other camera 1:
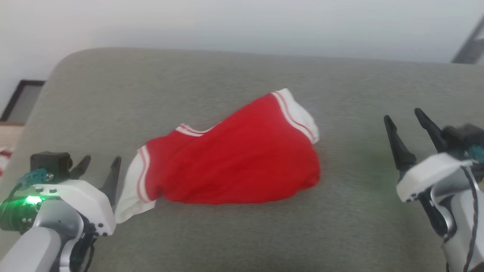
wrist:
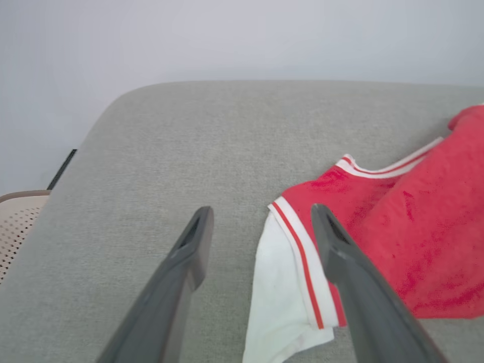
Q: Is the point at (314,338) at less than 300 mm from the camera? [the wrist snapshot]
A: Yes
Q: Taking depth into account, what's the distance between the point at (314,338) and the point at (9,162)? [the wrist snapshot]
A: Roughly 818 mm.
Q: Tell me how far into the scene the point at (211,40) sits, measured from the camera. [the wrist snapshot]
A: 510 mm.
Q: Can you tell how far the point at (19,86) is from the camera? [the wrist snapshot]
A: The point at (19,86) sits about 654 mm away.
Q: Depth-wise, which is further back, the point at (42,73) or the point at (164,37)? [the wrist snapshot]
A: That would be the point at (42,73).
